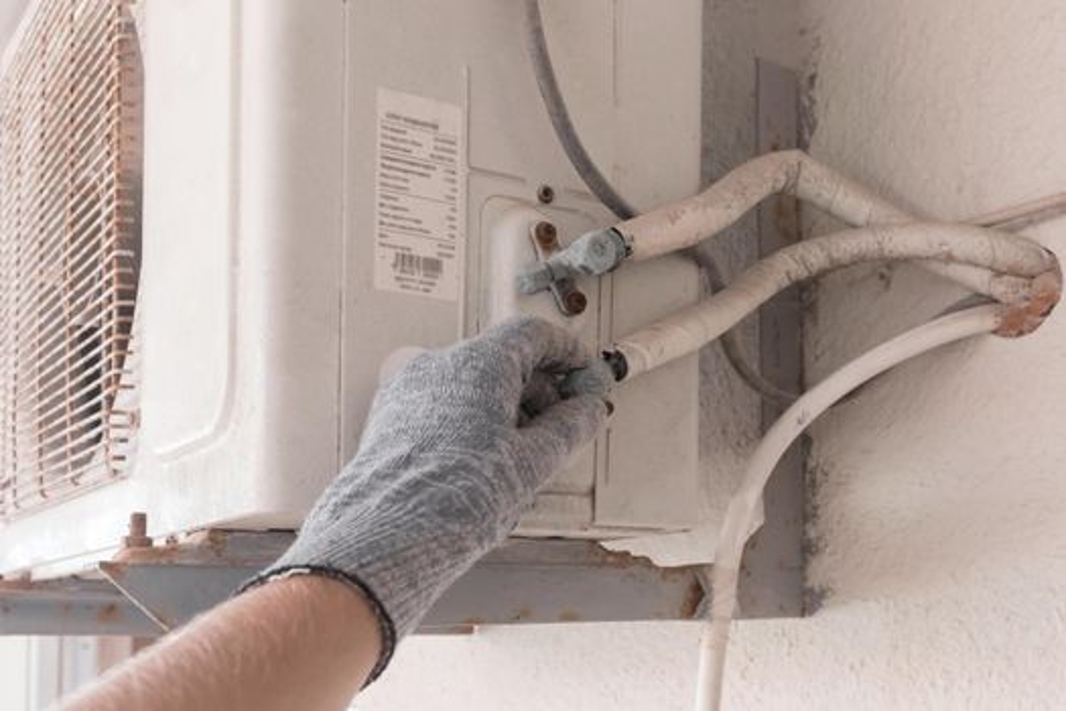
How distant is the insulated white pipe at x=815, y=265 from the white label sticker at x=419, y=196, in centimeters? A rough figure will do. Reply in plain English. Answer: The 3D distance between the white label sticker at x=419, y=196 and the insulated white pipe at x=815, y=265 comes to 28 centimeters.
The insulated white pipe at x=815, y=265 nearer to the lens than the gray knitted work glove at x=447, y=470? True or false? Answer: False.
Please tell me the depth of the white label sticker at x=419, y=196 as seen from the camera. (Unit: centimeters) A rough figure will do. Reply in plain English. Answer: The estimated depth of the white label sticker at x=419, y=196 from the camera is 114 centimeters.
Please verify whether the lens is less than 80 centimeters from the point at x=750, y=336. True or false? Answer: False.
